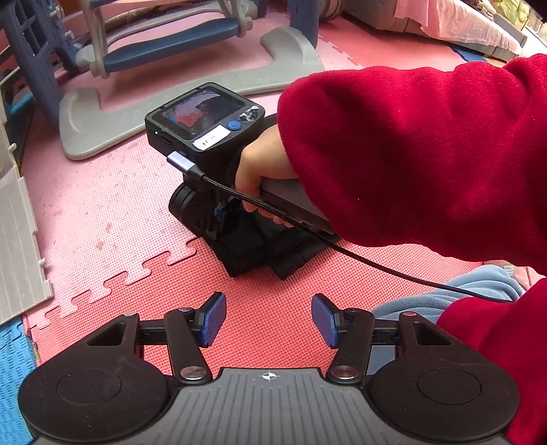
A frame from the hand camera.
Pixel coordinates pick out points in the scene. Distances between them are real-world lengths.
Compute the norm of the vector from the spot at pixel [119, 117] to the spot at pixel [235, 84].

Best guess: 275 millimeters.

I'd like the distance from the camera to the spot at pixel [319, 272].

390 millimeters, roughly.

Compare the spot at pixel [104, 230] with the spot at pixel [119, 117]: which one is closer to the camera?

The spot at pixel [104, 230] is closest.

